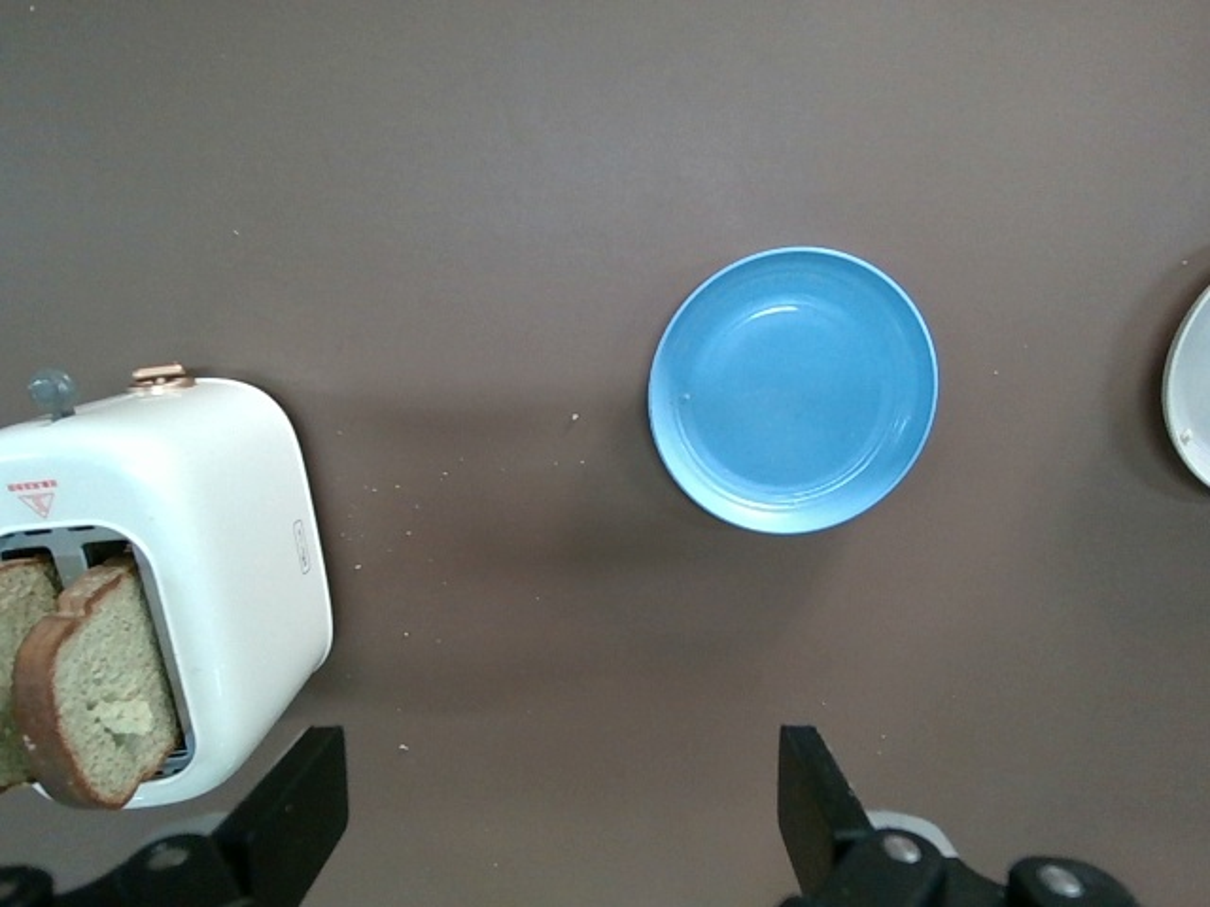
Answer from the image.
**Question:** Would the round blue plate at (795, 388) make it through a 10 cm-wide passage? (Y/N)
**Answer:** N

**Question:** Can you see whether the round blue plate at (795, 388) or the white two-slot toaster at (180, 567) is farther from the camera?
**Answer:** the round blue plate

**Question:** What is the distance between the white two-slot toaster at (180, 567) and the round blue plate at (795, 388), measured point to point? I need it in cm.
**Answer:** about 39.2 cm

